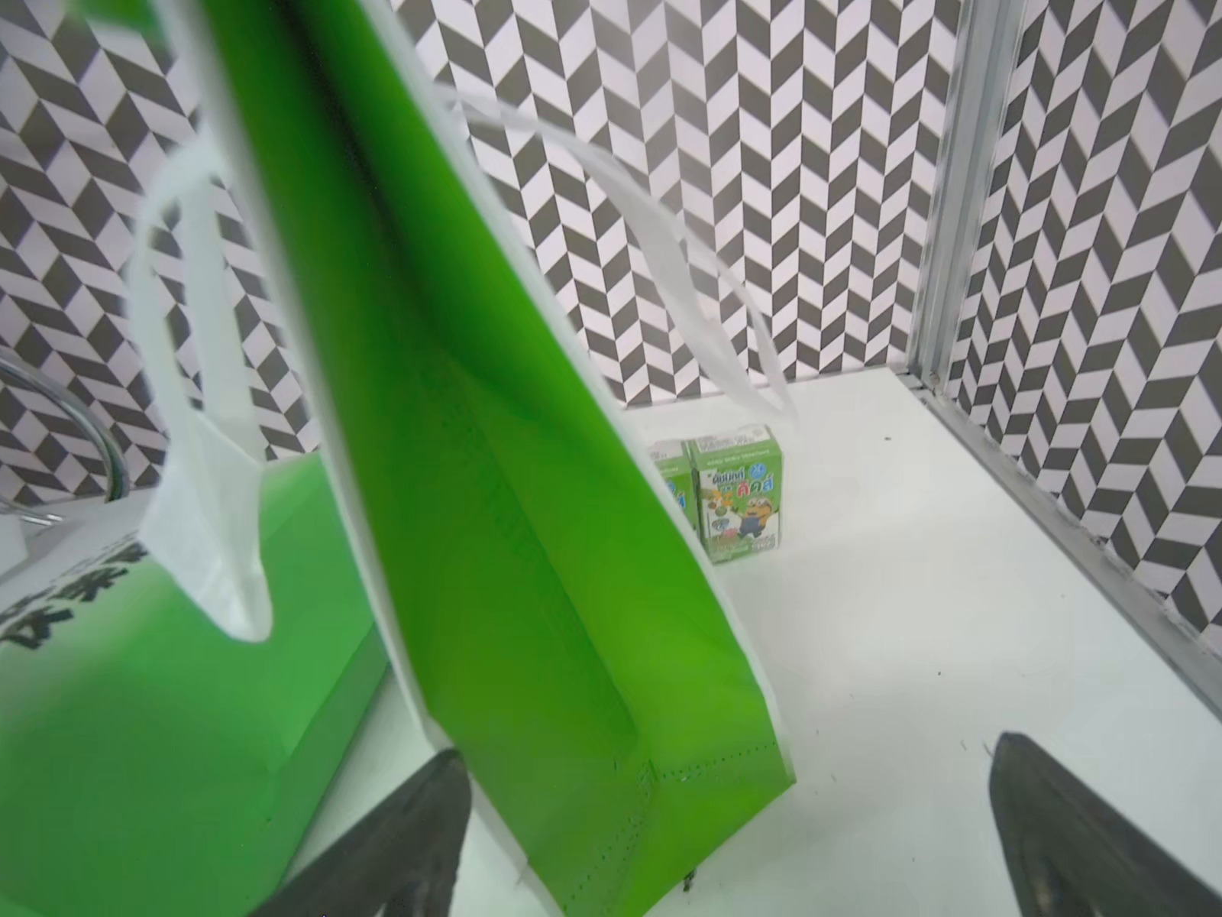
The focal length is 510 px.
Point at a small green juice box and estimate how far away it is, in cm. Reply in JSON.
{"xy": [740, 492], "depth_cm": 30.2}
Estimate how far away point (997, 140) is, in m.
0.398
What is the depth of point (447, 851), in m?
0.092
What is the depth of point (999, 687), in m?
0.246
